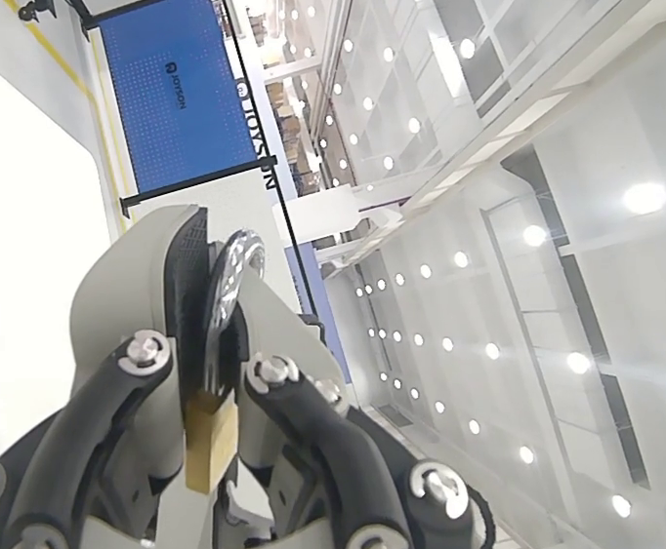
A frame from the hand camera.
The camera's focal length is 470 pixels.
Estimate how far the spot at pixel (304,438) lies from the spot at pixel (656,438) in the physical scene. [feet] Spell it out.

Twenty-five feet

how much farther is the spot at pixel (659,337) compared to the spot at pixel (98,61)
[feet] Spell it out.

Eleven feet

Give me the depth of the spot at pixel (416,378). [feet] Spell it out.

Twenty-nine feet

In this picture, how far from the camera is the spot at pixel (230,86)? [feet] Spell it out.

Ten feet

What is the Euclidean distance between the spot at pixel (230,86) and the spot at pixel (659,337)? [feet] Spell it out.

Nineteen feet

